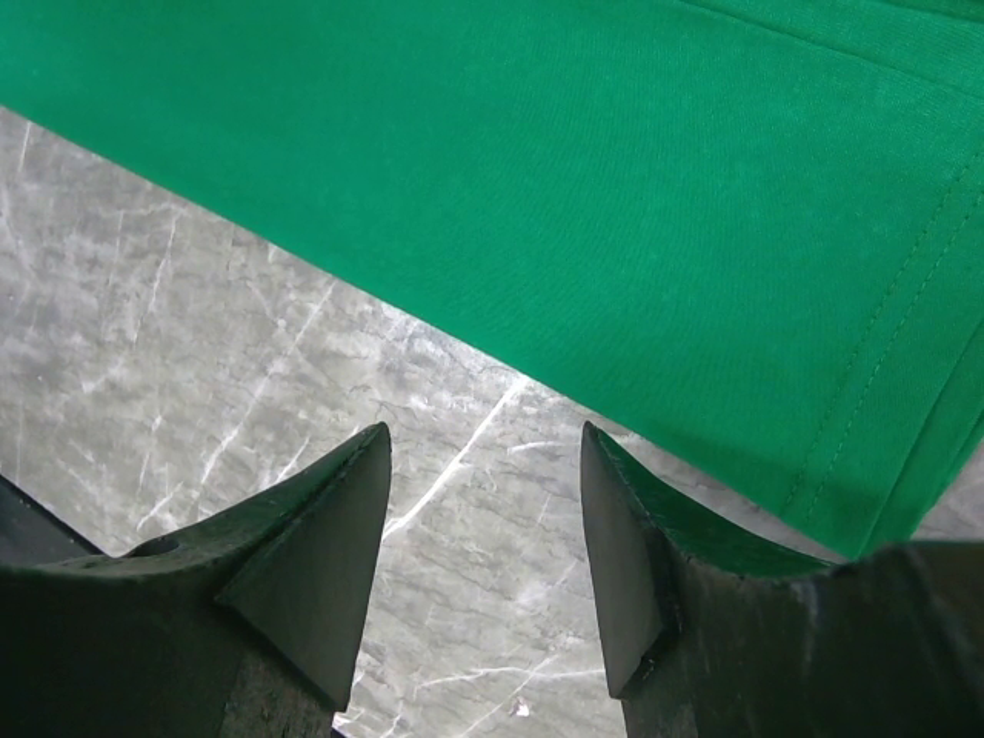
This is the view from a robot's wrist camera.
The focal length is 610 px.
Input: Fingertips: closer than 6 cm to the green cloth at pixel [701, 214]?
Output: no
